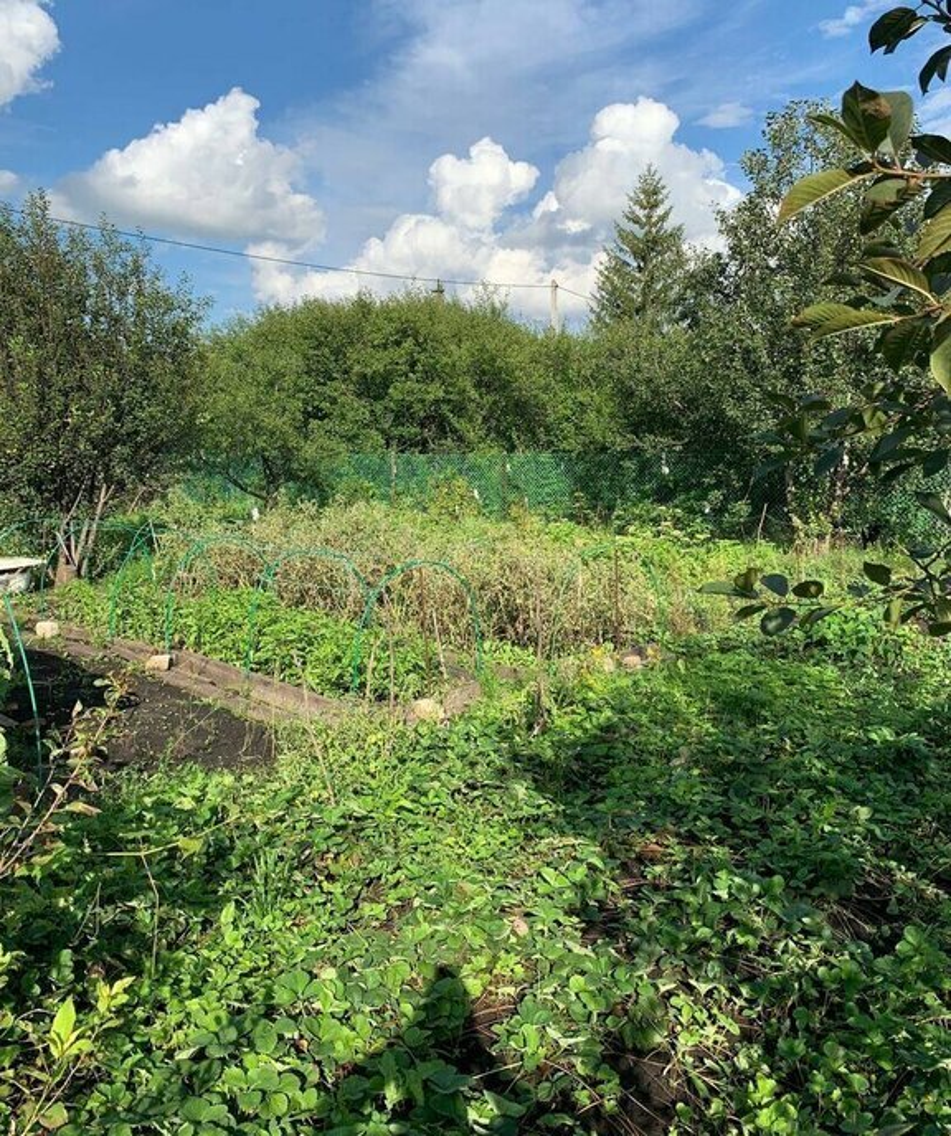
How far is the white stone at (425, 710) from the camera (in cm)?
474.6
